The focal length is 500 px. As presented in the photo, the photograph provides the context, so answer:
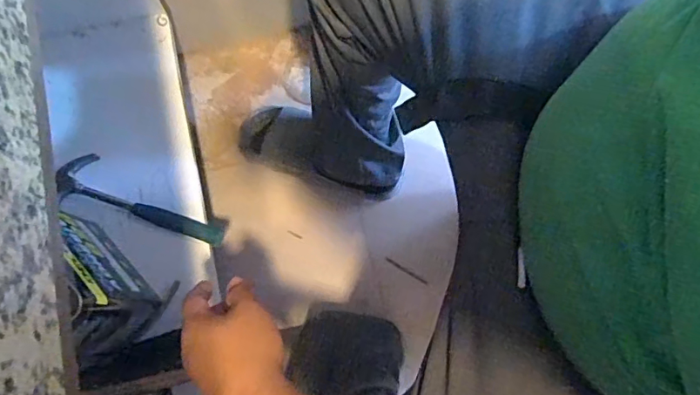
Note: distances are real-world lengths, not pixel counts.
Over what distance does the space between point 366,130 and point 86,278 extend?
1.321 ft

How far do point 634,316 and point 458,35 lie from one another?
0.797 feet

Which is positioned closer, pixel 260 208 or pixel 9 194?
pixel 9 194

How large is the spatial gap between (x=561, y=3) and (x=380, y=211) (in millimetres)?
512

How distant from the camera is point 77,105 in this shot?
0.699 metres

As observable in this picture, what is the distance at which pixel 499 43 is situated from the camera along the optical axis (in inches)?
15.73

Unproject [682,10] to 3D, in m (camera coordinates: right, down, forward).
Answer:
(0.170, -0.097, 0.265)

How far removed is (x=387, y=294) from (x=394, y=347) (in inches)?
5.61

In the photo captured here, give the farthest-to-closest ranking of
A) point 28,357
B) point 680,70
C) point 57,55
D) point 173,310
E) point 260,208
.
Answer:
1. point 260,208
2. point 57,55
3. point 173,310
4. point 680,70
5. point 28,357

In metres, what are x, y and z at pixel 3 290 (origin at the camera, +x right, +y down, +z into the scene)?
(-0.111, 0.030, 0.156)

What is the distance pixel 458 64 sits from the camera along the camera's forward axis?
1.332 ft

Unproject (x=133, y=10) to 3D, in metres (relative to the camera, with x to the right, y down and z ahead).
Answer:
(-0.334, -0.288, 0.733)

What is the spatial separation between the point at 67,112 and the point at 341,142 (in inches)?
15.73

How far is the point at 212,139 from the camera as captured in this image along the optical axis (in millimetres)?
875

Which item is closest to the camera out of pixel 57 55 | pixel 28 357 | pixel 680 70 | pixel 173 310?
pixel 28 357

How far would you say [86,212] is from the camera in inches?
26.45

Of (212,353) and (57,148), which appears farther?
(57,148)

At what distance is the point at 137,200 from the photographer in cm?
68.1

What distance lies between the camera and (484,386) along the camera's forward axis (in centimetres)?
38.1

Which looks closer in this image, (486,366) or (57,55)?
(486,366)

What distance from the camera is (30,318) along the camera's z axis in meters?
0.167

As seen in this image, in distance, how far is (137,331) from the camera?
0.590m

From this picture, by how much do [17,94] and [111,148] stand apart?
557 mm
